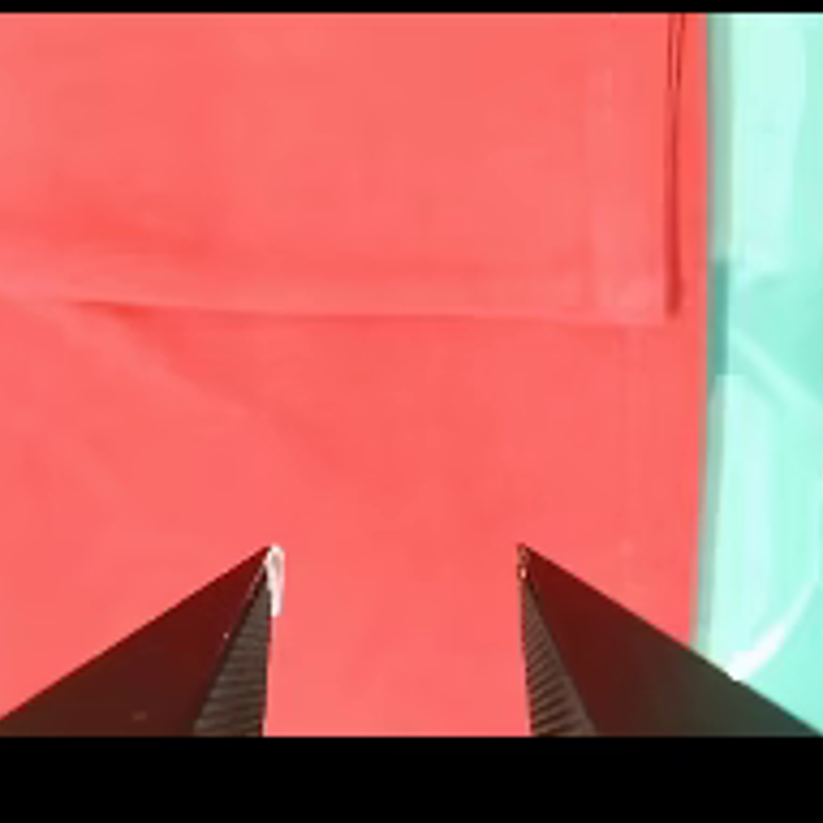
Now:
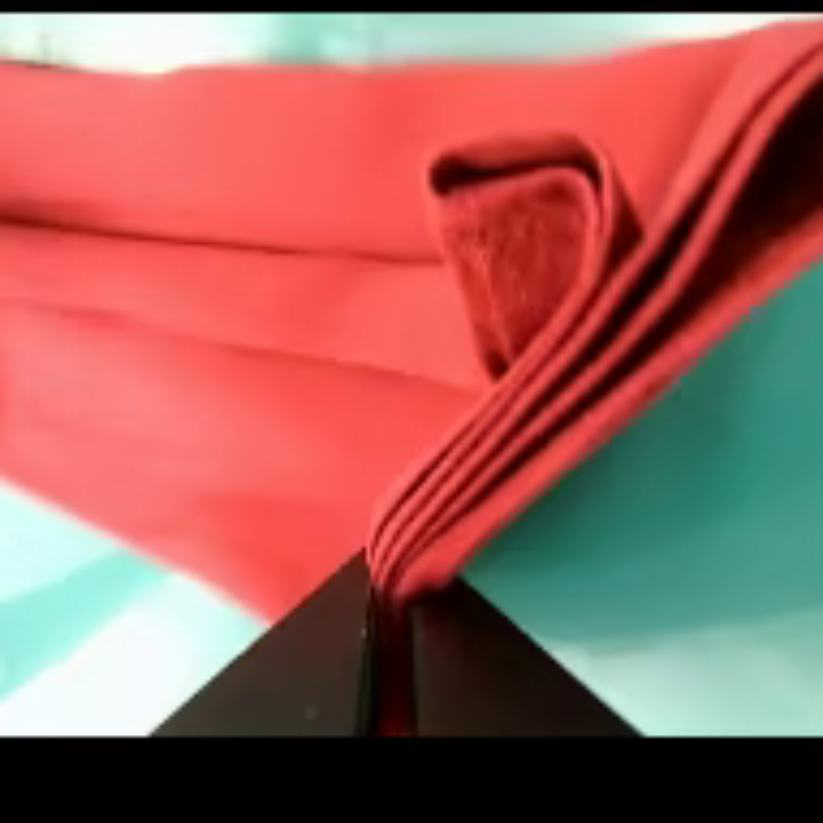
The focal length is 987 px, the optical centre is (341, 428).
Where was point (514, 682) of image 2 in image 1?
on the gripper
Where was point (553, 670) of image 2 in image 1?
on the gripper
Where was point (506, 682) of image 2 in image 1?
on the gripper
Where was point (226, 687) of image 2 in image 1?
on the gripper
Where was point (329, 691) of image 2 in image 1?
on the gripper
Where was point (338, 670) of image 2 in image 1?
on the gripper
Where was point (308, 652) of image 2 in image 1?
on the gripper
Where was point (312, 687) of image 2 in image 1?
on the gripper
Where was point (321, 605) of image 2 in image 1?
on the gripper
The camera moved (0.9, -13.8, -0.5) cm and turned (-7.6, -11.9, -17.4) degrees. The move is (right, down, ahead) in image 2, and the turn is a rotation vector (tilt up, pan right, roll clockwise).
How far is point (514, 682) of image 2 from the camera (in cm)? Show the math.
In image 1: it moves with the camera, so can't triangulate
Estimated depth ~ 11.9 cm
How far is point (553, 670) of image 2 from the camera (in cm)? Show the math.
In image 1: it moves with the camera, so can't triangulate
Estimated depth ~ 12.3 cm
